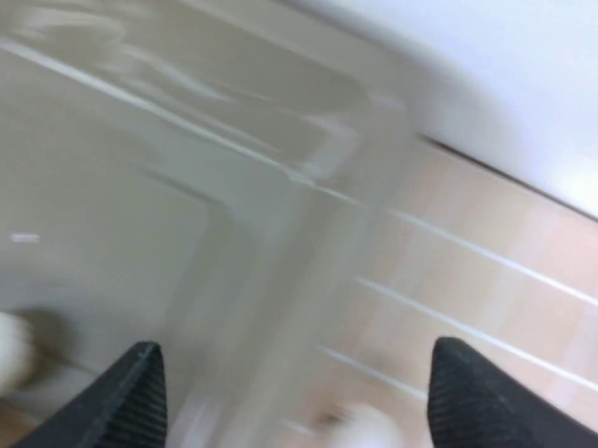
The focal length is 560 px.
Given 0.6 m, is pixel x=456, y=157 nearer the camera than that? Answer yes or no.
Yes
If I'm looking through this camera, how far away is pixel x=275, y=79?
Approx. 0.282 m
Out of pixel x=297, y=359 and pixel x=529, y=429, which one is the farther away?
Pixel x=297, y=359
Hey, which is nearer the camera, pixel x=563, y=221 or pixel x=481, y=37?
Pixel x=481, y=37
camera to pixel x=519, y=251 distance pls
Approx. 0.285 m
